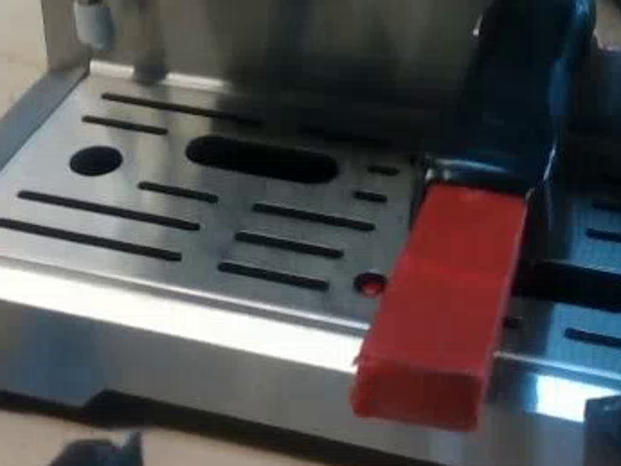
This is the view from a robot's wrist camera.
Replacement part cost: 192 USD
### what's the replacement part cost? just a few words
192 USD

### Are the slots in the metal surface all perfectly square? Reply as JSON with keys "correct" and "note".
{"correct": false, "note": "Most of the slots are long and narrow, not square."}

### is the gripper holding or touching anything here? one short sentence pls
I can't tell for sure from this view whether the gripper is touching anything.

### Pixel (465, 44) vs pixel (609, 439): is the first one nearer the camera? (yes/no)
No.

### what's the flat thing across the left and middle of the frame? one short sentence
It's a slotted metal drip tray, like on an espresso machine.

